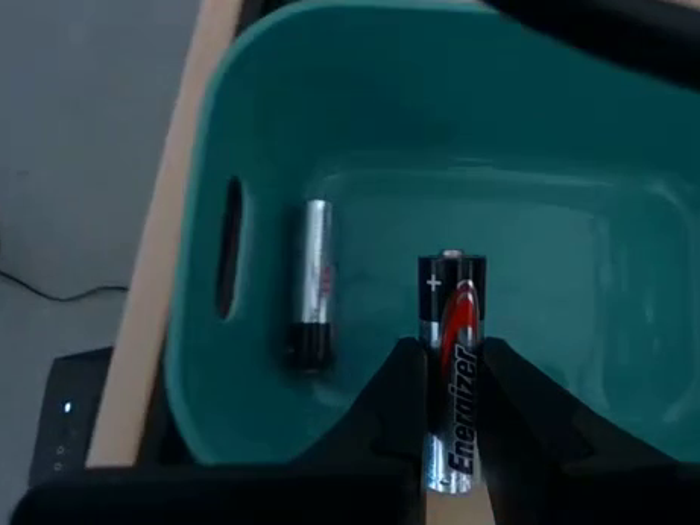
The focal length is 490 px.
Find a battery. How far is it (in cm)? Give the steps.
Pixel: (451, 272)
Endpoints: (451, 251), (451, 493)
Span in pixels = 493 - 251 = 242 px
Physical span ~ 4.5 cm
Depth = focal length * physical span / span in pixels = 490 * 4.5 / 242 = 9.1 cm
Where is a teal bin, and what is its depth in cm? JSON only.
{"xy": [644, 194], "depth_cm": 14.6}
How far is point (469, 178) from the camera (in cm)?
14.3
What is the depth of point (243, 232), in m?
0.108
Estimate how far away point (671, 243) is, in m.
0.145
